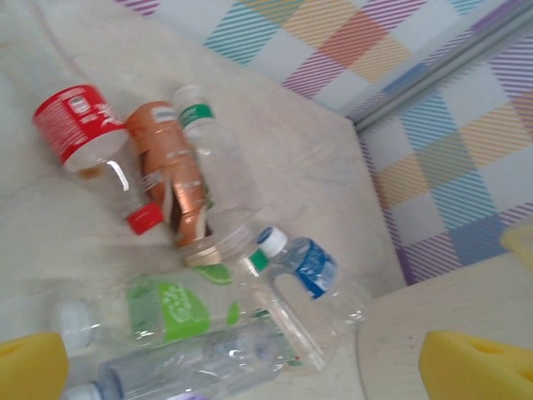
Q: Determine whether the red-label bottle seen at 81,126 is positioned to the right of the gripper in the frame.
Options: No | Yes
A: No
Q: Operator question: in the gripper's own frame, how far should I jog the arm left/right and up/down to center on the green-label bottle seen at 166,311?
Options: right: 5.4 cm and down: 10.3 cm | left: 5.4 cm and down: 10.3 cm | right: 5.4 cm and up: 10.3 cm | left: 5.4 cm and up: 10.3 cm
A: left: 5.4 cm and down: 10.3 cm
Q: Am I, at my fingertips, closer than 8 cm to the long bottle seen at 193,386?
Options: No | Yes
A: No
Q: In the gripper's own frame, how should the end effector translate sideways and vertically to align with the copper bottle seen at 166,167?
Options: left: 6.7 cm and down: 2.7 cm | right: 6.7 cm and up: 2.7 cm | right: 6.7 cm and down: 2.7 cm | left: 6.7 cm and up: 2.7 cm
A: left: 6.7 cm and down: 2.7 cm
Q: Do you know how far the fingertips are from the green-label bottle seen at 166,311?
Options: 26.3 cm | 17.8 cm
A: 17.8 cm
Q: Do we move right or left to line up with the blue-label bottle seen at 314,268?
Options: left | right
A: right
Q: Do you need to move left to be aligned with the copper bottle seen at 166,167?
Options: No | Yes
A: Yes
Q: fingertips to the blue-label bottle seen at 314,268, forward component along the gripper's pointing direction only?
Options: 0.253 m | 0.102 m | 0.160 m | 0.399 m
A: 0.253 m
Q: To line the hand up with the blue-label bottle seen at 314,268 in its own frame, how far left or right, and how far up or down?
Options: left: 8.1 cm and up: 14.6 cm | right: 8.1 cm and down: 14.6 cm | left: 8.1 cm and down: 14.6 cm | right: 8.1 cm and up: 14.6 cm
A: right: 8.1 cm and down: 14.6 cm
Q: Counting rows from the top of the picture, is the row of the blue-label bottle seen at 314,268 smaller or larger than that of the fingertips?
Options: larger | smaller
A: smaller
